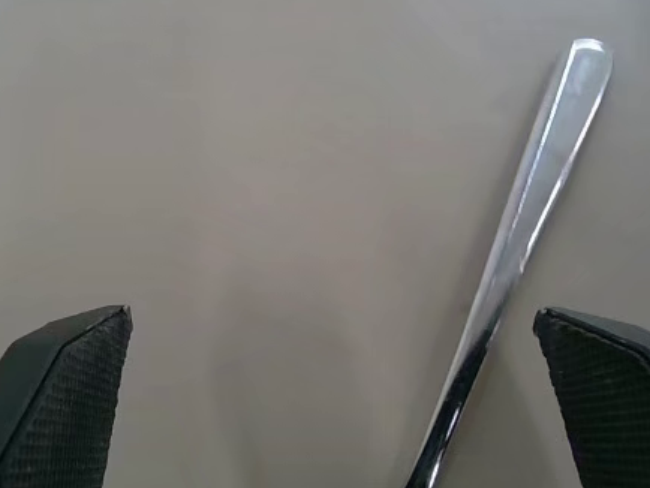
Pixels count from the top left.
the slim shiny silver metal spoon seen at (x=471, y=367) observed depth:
11.5 centimetres
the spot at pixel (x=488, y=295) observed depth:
12.1 centimetres
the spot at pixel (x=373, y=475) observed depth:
10.7 centimetres
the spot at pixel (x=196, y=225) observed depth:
14.5 centimetres
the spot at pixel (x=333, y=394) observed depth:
11.7 centimetres
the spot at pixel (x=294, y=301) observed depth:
13.0 centimetres
